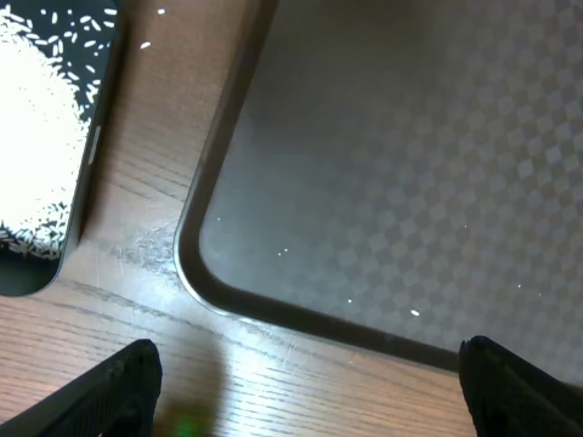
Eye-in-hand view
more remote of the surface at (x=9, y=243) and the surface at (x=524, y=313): The surface at (x=524, y=313)
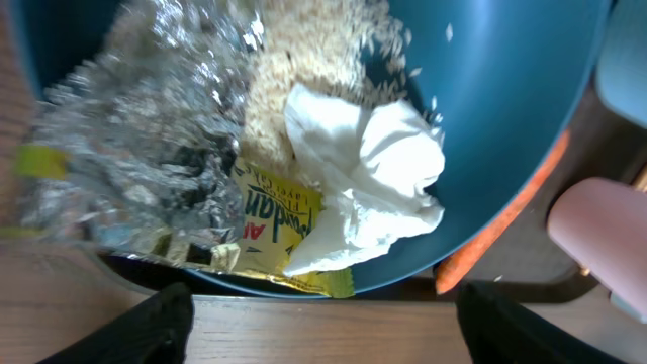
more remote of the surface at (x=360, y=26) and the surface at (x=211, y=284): The surface at (x=211, y=284)
